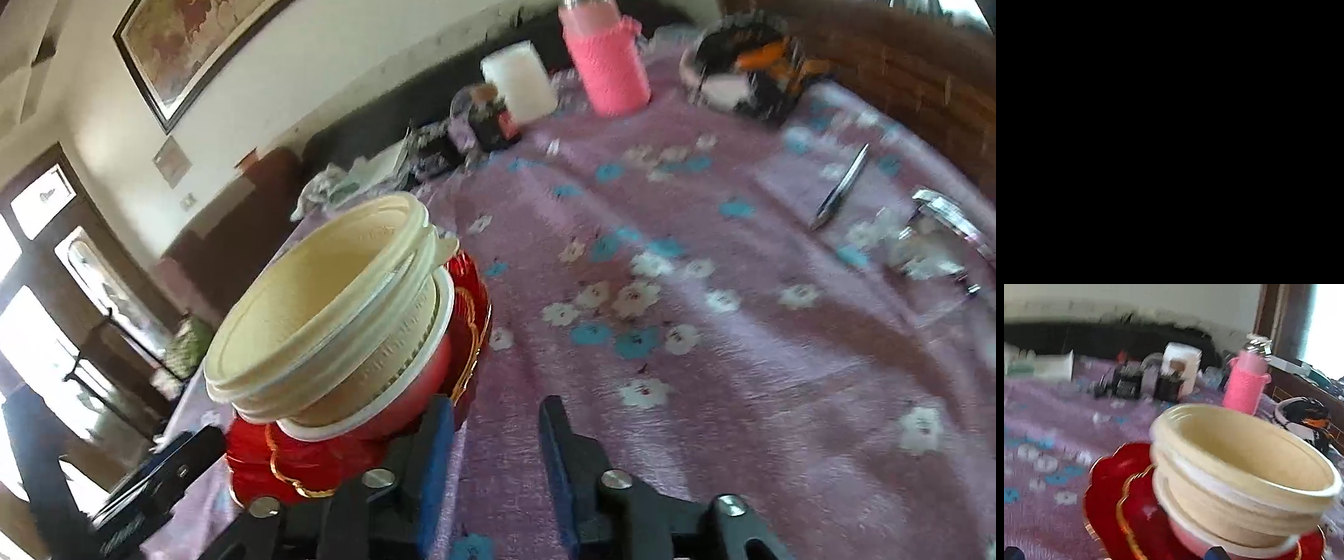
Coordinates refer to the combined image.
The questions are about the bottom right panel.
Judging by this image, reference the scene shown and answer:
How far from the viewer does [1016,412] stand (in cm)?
35.8

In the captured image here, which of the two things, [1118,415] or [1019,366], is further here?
[1019,366]

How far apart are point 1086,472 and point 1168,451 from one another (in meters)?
0.14

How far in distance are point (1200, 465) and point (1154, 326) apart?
5.473ft

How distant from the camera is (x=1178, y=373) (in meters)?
0.55

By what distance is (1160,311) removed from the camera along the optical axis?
1.77 meters

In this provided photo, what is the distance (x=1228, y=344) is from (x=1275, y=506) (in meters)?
2.04

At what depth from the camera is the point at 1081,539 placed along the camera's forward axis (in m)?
0.18

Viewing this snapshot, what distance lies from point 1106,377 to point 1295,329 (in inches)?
57.99

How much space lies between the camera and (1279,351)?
1.61 m

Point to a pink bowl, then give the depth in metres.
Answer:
(1187, 538), 0.167 metres

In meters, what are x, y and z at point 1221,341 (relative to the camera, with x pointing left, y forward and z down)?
(-0.391, 1.993, -0.634)

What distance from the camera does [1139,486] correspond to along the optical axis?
22.4 centimetres

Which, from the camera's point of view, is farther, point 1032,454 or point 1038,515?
point 1032,454

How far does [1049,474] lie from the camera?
246 mm

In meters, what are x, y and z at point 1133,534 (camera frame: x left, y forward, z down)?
(0.027, 0.170, 0.077)

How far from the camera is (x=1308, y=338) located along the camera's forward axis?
5.205 feet
